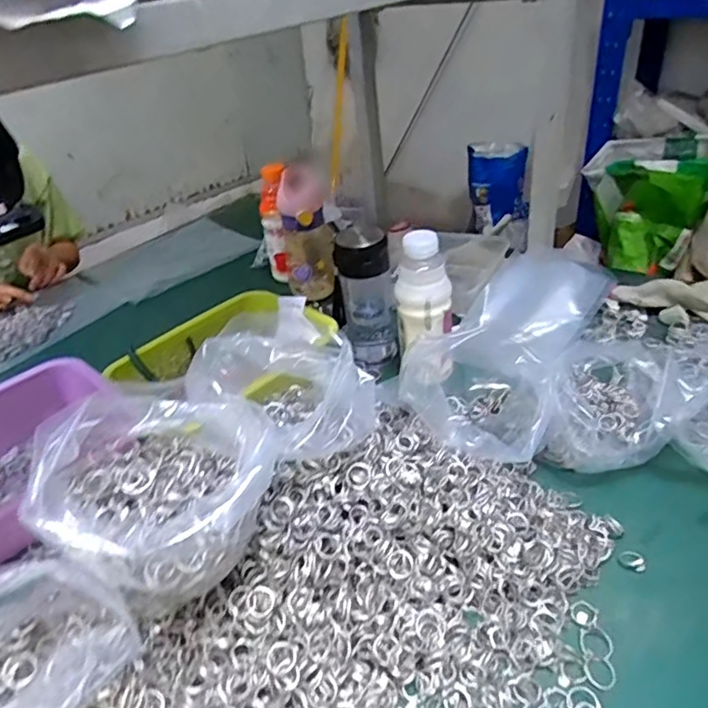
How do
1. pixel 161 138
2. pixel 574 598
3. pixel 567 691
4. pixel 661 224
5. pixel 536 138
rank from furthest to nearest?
pixel 161 138, pixel 661 224, pixel 536 138, pixel 574 598, pixel 567 691

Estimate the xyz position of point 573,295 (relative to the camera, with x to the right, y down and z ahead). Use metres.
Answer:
(0.311, -0.083, 0.822)

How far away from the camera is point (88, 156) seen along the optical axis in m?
1.930

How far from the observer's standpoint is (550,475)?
1.973 feet

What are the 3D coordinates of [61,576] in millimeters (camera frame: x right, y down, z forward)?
(-167, 127, 328)

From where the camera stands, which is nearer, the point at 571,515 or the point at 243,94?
the point at 571,515

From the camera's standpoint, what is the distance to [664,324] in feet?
2.645

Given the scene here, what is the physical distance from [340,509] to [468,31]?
2.274 m

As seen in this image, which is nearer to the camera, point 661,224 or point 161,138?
point 661,224

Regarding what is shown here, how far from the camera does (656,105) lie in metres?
1.728

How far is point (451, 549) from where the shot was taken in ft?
1.618

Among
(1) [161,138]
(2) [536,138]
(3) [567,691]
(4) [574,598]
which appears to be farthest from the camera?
(1) [161,138]

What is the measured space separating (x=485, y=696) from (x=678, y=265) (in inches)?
63.86

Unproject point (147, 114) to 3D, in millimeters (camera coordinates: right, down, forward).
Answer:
(-716, -830, 2005)

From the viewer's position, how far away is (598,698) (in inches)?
16.48

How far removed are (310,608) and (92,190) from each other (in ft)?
6.330

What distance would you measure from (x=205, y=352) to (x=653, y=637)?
439 millimetres

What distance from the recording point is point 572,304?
81.8 cm

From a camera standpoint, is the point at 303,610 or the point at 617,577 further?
the point at 617,577

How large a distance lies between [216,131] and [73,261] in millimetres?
1187

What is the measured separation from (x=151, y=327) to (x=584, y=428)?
30.36 inches

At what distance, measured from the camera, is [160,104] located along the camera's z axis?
79.89 inches

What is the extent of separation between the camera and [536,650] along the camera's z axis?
17.62 inches
